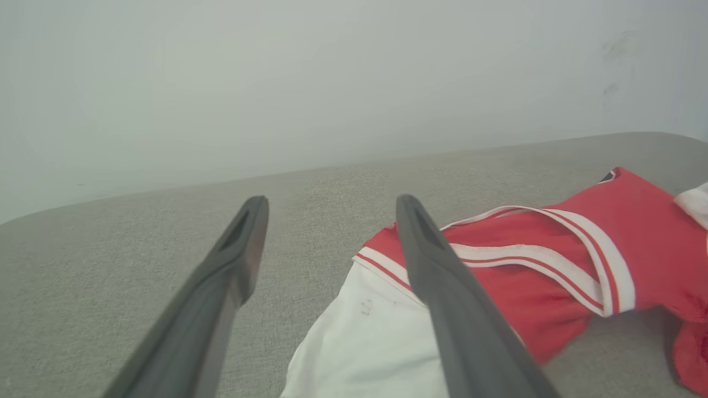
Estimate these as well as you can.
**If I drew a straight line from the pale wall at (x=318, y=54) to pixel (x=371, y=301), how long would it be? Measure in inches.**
The real-world distance between the pale wall at (x=318, y=54) and pixel (x=371, y=301) is approximately 17.5in.

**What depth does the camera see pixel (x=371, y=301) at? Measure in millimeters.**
From the viewpoint of this photo, pixel (x=371, y=301) is 242mm away.

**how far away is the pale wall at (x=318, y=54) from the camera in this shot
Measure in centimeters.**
Seen from the camera, the pale wall at (x=318, y=54) lies at a depth of 53.8cm.

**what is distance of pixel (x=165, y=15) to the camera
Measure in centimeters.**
The depth of pixel (x=165, y=15) is 45.8cm.

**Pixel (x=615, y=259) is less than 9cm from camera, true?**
No.

